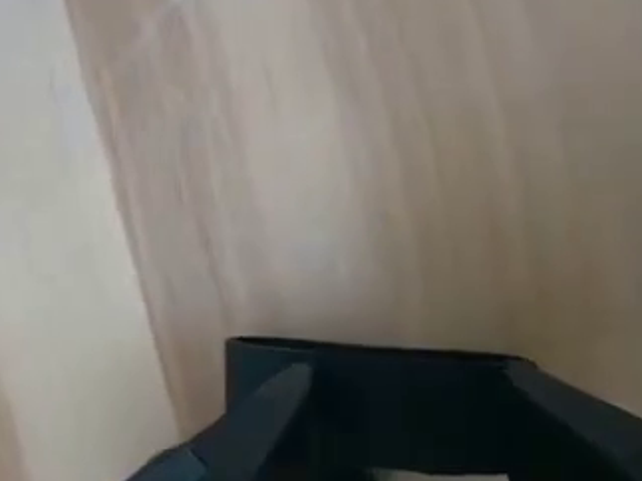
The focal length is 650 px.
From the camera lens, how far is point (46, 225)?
0.431ft

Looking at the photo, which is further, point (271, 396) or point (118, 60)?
point (118, 60)

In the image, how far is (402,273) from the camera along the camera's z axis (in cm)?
12.4

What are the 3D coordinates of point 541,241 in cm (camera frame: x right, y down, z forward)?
(4.2, 0.0, 12.1)

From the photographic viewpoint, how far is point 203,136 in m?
0.128

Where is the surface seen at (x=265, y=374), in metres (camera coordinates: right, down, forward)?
(-0.010, 0.025, 0.117)

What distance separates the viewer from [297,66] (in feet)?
0.415

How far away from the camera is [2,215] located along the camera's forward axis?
132mm

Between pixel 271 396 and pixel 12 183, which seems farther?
pixel 12 183

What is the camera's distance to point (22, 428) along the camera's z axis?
132 millimetres

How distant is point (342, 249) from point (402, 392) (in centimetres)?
3.0

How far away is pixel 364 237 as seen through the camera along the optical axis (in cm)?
12.5

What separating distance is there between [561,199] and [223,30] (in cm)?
7.2

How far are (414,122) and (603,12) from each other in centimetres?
4.0

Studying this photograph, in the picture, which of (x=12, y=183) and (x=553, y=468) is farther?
(x=12, y=183)

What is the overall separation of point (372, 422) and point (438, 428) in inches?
0.47

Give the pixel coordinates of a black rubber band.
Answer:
(378,366)

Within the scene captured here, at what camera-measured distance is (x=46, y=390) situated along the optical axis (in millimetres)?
131
